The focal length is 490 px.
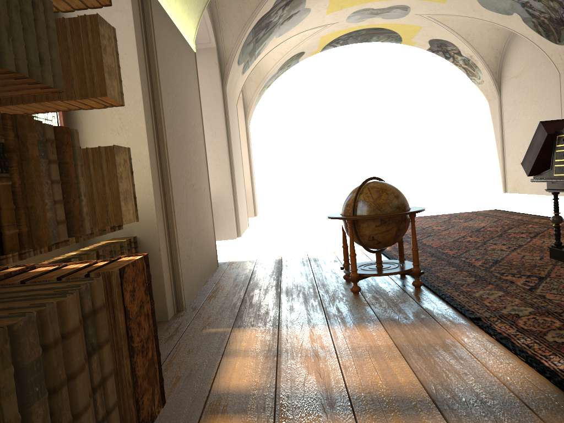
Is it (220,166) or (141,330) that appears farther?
(220,166)

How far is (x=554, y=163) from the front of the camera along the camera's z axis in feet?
21.2

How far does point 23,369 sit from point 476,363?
11.3 feet

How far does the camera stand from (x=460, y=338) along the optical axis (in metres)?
4.25

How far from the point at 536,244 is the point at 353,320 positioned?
4834 mm

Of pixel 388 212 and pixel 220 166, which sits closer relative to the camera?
pixel 388 212

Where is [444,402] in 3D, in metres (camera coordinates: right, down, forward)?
(1.04, 1.16, 3.13)

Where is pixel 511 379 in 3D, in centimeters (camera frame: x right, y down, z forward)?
(159, 109, 337)

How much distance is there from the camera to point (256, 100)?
2215 cm

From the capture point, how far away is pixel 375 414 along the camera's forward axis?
3.07m

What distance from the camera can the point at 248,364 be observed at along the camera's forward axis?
161 inches

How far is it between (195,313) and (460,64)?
67.3ft

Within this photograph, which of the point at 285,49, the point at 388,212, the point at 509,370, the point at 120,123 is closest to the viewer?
the point at 509,370

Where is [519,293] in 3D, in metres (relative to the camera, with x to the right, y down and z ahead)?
(2.60, 0.80, 5.36)

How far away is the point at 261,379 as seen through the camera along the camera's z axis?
3.78 meters

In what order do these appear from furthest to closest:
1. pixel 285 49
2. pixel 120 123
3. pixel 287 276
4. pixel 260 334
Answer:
pixel 285 49 > pixel 287 276 > pixel 120 123 > pixel 260 334

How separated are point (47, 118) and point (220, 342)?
2930 mm

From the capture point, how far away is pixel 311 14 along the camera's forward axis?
16.6 meters

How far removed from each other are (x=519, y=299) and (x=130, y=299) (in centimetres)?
468

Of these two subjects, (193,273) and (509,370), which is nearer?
(509,370)

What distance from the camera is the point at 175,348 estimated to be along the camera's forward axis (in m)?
4.69

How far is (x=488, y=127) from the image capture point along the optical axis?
892 inches

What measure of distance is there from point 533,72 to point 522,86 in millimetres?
932
